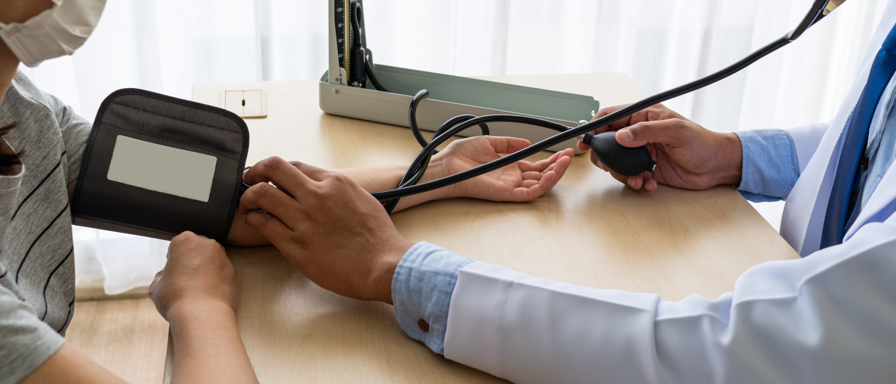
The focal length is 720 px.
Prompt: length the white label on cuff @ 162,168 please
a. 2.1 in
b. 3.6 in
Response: b

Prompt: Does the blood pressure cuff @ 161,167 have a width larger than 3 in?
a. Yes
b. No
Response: a

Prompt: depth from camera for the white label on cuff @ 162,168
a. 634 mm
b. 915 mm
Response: a

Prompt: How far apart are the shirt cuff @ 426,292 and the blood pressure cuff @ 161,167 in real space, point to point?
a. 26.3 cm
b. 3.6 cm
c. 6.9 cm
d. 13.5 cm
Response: a

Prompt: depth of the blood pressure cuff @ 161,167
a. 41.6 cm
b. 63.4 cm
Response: b

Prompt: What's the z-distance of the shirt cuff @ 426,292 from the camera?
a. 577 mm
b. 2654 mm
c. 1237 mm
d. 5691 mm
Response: a

